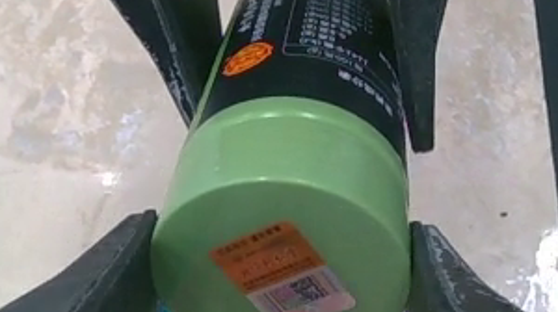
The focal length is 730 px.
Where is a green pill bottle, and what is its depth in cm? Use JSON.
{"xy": [281, 246], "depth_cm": 12.9}
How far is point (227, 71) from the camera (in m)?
0.159
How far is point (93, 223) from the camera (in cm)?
37.1
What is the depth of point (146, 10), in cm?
16.8
